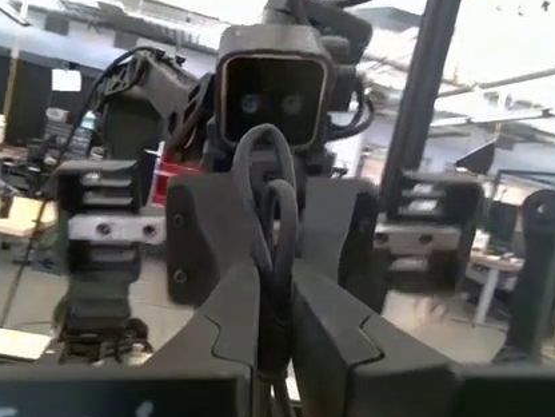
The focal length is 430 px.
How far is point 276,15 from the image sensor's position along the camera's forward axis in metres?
0.24

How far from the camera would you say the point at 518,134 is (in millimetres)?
4949

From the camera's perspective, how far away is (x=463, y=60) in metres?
4.58

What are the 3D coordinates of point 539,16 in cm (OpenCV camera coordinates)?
(210.3, -154.7, 368.0)

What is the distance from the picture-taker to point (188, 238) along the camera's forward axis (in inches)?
6.51

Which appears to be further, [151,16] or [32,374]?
[151,16]

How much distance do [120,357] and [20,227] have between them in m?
1.25

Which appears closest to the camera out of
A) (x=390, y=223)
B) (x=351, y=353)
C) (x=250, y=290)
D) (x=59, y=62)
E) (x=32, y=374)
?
(x=32, y=374)

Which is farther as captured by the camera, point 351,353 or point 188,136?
point 188,136

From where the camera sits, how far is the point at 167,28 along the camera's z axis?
15.018 ft

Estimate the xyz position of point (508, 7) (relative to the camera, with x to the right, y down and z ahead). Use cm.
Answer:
(187.4, -163.9, 369.1)

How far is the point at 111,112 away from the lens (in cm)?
49.9

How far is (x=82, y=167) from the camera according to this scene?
7.21 inches

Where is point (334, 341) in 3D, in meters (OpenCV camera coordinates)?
(0.009, 0.020, 0.068)

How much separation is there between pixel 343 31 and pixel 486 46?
4.63 meters

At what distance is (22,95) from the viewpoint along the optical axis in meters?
4.11

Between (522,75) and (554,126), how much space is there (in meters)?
0.85

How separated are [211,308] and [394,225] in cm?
14.2

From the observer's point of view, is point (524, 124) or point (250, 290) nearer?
point (250, 290)

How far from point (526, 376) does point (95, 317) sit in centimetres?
54.6

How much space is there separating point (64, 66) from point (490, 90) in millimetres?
4573

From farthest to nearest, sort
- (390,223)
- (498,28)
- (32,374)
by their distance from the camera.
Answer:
(498,28) → (390,223) → (32,374)

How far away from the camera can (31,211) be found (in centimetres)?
181.6
